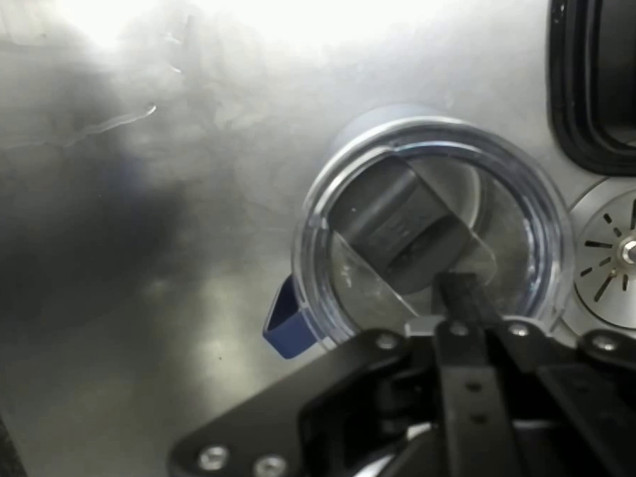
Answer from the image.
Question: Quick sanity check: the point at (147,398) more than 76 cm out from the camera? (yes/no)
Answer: no

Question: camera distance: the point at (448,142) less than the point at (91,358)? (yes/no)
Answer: yes

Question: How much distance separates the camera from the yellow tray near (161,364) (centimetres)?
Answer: I don't see a yellow tray.

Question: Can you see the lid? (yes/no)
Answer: yes

